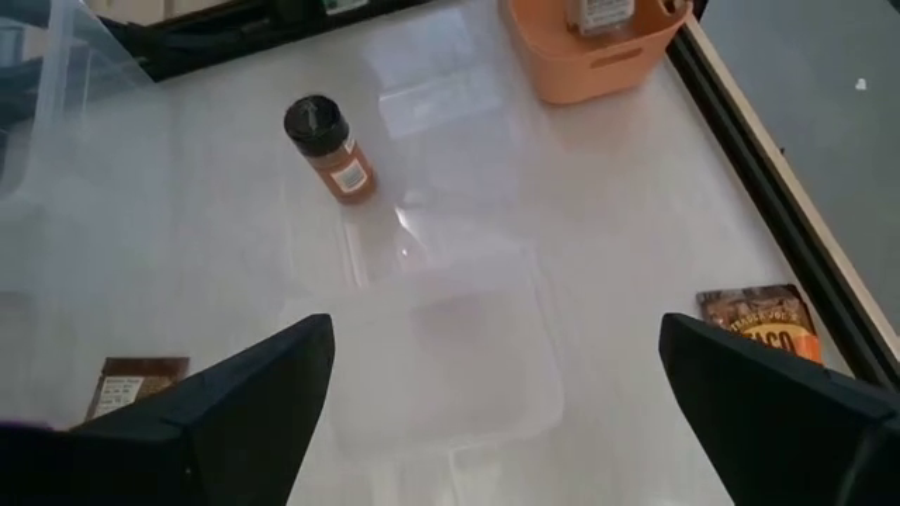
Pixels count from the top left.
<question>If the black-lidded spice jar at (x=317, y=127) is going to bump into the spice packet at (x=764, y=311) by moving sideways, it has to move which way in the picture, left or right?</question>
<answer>right</answer>
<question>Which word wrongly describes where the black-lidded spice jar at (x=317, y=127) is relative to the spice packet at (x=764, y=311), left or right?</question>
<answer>right</answer>
